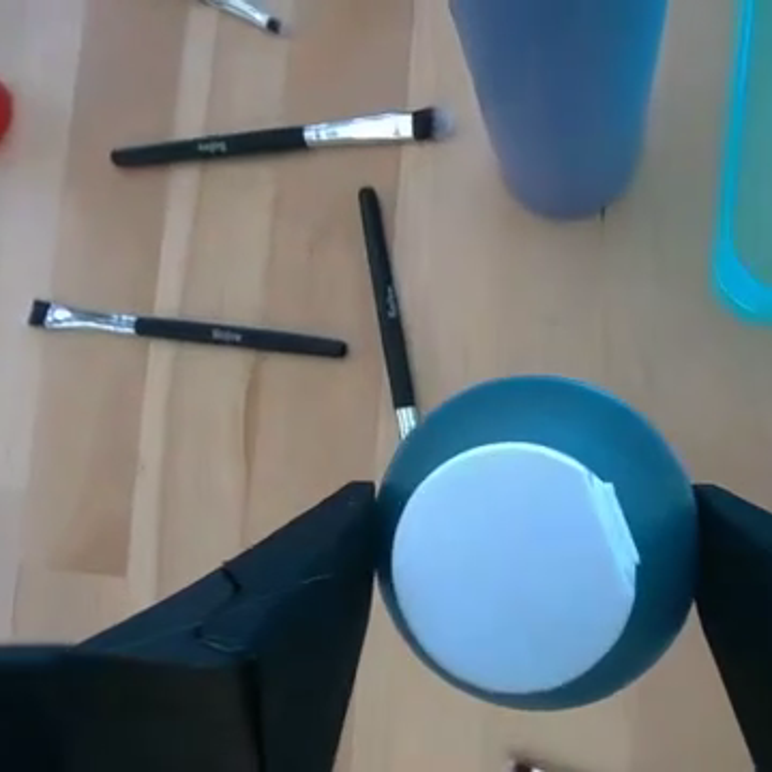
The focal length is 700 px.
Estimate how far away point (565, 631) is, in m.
0.079
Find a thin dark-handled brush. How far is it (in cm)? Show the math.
Position in the image: (389, 127)
Endpoints: (111, 153), (447, 122)
Size in pixels = √((447 - 111)² + (153 - 122)²) = 337 px
True size ≈ 13.3 cm
Distance = focal length · true size / size in pixels = 700 · 13.3 / 337 = 27.6 cm
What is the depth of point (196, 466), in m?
0.259
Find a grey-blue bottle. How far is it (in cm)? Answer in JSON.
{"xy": [560, 54], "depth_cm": 14.0}
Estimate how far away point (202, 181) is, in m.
0.268
